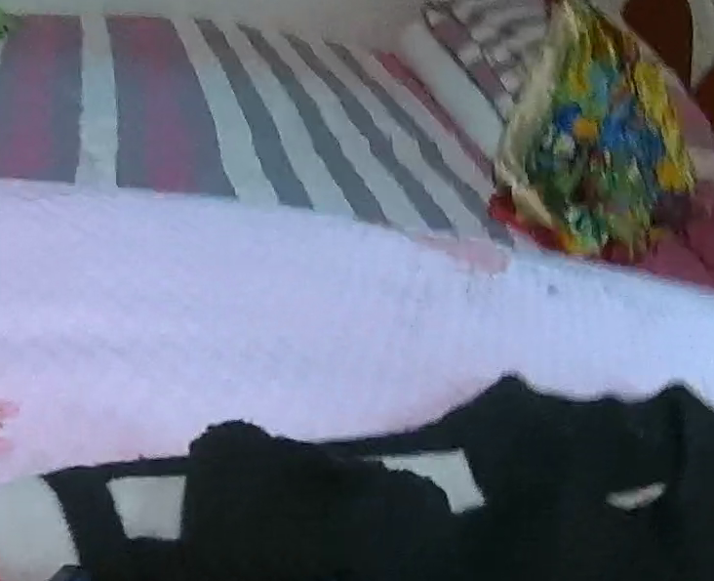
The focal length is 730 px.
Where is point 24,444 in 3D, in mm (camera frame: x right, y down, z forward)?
(-90, 41, 179)

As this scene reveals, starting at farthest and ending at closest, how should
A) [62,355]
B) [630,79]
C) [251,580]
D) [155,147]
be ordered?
[630,79]
[155,147]
[62,355]
[251,580]

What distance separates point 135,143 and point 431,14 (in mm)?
912

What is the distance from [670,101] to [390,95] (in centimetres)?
56.1

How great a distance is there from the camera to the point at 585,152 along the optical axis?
1240 millimetres

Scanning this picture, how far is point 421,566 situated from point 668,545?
0.331 ft

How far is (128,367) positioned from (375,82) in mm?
1356

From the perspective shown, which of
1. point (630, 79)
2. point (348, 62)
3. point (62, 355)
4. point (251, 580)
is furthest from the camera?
point (348, 62)

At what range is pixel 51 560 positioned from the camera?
0.144 meters

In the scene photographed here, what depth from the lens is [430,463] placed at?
211mm

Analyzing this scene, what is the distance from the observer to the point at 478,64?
55.69 inches

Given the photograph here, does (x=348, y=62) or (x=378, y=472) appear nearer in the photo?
(x=378, y=472)

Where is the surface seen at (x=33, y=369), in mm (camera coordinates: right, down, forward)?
(-97, 22, 203)

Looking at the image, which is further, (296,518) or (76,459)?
(76,459)

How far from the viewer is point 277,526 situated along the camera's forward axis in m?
0.152

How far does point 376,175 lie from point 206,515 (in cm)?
97.5

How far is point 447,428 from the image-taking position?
0.752 ft

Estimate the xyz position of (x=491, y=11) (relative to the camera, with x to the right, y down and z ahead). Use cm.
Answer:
(30.5, -60.4, 147.1)

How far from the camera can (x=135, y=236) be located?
0.278 metres

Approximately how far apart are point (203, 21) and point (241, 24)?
99 millimetres

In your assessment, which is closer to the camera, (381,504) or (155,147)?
(381,504)

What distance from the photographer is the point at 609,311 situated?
0.360m

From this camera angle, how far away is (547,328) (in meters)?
0.322
